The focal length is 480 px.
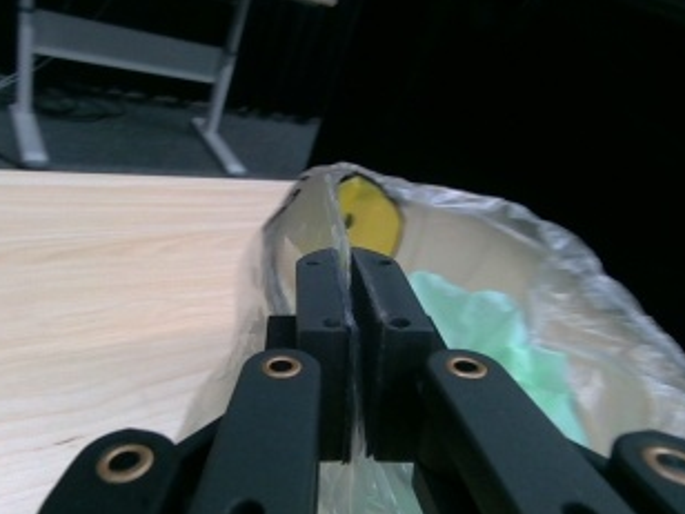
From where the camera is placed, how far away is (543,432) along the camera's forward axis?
60 millimetres

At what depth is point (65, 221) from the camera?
349mm

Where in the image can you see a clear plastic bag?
(543, 281)

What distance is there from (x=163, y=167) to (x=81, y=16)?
0.724 meters

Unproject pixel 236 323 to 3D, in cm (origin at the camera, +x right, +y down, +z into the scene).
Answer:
(-7.6, 4.8, 34.0)

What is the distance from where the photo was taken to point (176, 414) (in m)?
0.262

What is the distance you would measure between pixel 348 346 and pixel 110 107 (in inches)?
90.86

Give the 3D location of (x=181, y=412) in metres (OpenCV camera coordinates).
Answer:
(-0.091, 0.088, 0.264)

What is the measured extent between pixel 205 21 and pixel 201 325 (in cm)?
219.3

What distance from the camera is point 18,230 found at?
12.69 inches

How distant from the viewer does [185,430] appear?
255mm

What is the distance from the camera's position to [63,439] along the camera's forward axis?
0.227 m

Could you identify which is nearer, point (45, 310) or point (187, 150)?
point (45, 310)

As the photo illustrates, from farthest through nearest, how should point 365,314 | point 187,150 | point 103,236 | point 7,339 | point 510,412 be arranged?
1. point 187,150
2. point 103,236
3. point 7,339
4. point 365,314
5. point 510,412

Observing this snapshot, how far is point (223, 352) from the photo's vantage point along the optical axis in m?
0.312

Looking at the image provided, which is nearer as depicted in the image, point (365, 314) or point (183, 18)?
point (365, 314)

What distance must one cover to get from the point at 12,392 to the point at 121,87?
2.308 meters

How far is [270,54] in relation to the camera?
2430 millimetres
